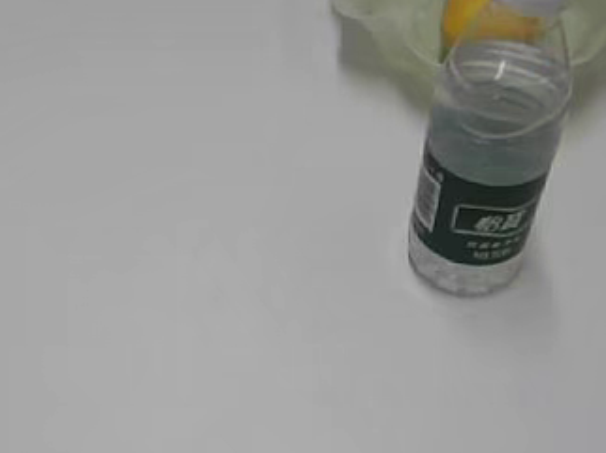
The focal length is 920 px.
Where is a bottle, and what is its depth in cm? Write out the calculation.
Pixel: (503, 93)
Edges: (433, 96), (559, 127)
Apparent size = √((559 − 433)² + (127 − 96)²) = 130 px
True size ≈ 5.4 cm
Distance from the camera = focal length × true size / apparent size = 920 × 5.4 / 130 = 38.2 cm
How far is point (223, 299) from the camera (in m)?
0.448
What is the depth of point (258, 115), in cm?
54.5
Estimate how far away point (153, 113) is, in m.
0.542
